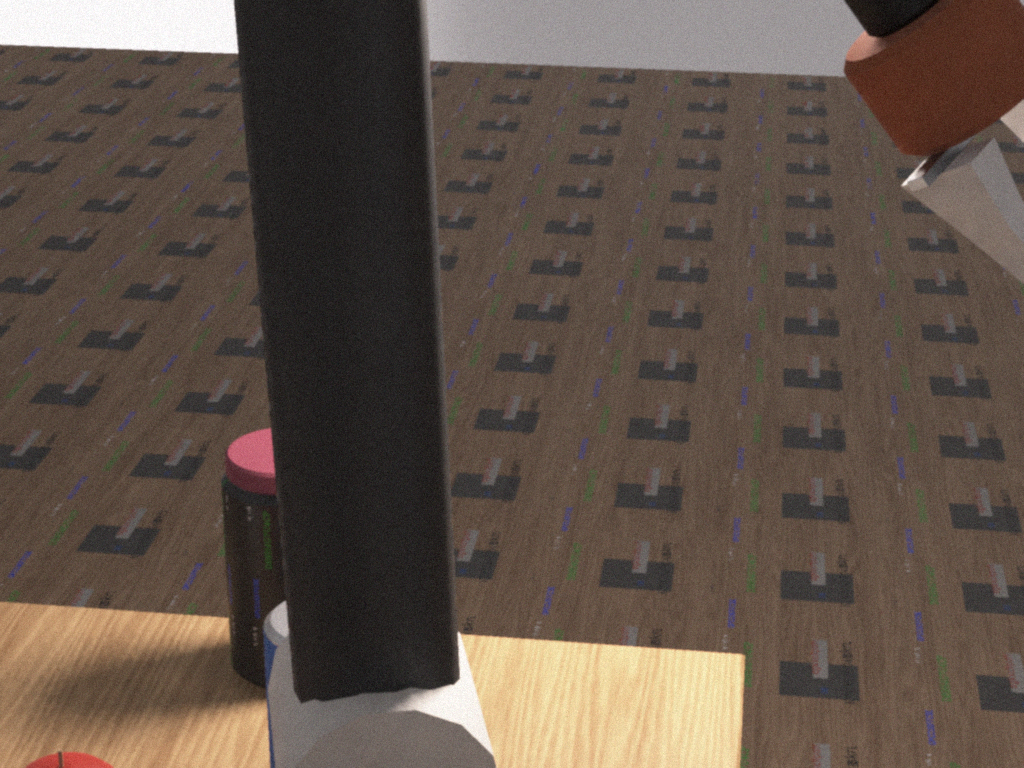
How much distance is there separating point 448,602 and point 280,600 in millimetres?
339

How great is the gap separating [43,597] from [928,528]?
1.30 meters

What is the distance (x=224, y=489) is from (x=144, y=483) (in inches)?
76.94

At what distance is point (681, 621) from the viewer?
2778 millimetres

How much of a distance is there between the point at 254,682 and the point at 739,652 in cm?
150.0

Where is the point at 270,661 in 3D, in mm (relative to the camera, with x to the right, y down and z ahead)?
(-134, 154, 1123)

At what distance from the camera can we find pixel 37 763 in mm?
1096

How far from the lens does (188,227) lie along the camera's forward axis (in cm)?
431.2

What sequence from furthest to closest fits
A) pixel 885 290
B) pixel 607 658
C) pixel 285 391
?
1. pixel 885 290
2. pixel 607 658
3. pixel 285 391

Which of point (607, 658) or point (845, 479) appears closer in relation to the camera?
point (607, 658)

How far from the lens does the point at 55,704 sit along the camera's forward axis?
1.27 metres

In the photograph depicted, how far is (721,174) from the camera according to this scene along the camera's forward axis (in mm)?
4690

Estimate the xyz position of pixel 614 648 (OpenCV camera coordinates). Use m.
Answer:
(0.068, 0.175, 1.342)

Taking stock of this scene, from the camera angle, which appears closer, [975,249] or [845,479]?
[845,479]

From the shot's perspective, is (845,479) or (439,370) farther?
(845,479)

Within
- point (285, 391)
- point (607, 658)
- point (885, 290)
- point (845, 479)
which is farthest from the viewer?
point (885, 290)

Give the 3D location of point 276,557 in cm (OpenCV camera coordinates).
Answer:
(-14.5, 10.7, 124.6)

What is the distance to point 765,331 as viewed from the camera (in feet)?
12.40

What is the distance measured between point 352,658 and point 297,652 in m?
0.03

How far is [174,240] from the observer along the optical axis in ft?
13.89

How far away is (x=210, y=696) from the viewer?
1284 mm

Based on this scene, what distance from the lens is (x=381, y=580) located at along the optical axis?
908 millimetres

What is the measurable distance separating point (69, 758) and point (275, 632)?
5.08 inches
